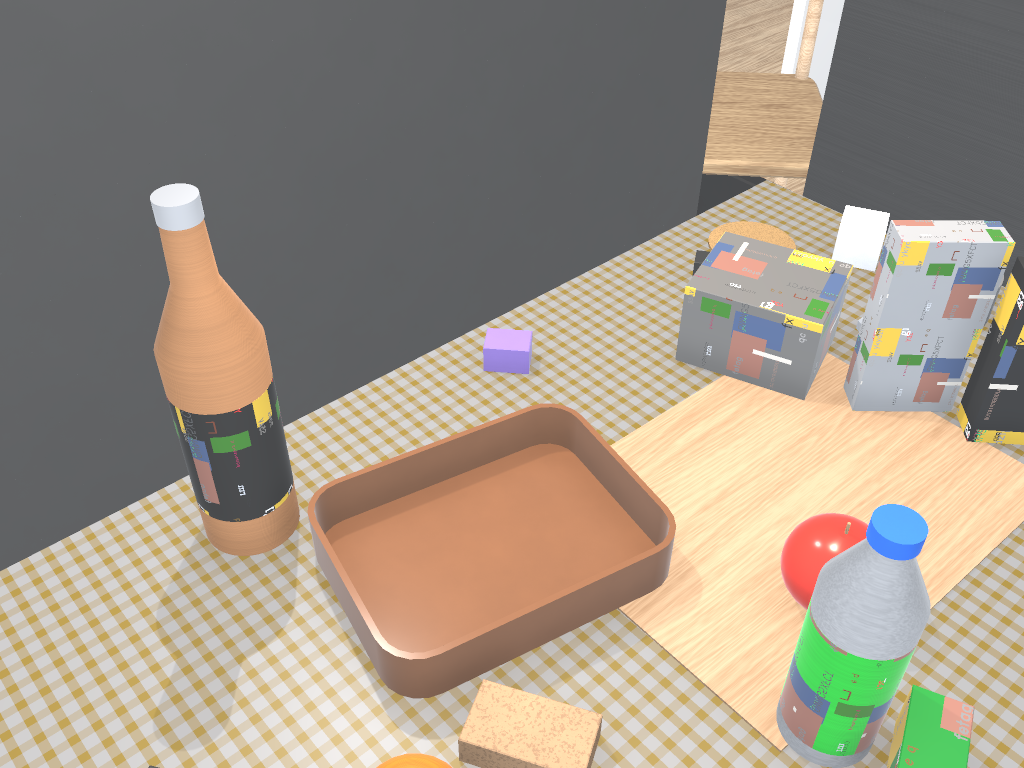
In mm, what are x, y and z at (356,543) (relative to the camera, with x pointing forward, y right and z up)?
(789, -124, -127)

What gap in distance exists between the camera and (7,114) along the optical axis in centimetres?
71.7

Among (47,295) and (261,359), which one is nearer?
(261,359)

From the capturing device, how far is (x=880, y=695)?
596 mm

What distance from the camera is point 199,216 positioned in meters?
0.626

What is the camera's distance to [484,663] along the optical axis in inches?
27.31

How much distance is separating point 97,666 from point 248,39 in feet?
1.652

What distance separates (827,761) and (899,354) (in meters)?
0.382

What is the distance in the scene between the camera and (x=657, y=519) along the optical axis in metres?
0.772

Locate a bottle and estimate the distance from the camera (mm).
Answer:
(220, 389), 677 mm

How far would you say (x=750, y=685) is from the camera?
27.33 inches

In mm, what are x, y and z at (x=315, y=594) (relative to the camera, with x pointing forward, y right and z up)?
(756, -150, -161)

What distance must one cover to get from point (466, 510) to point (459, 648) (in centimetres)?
16.7

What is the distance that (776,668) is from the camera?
705mm

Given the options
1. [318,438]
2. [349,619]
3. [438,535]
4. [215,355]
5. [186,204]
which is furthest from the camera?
[318,438]

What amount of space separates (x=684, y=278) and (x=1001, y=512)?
0.411m

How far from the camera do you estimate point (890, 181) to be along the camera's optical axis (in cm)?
126.1

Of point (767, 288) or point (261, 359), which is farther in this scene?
point (767, 288)
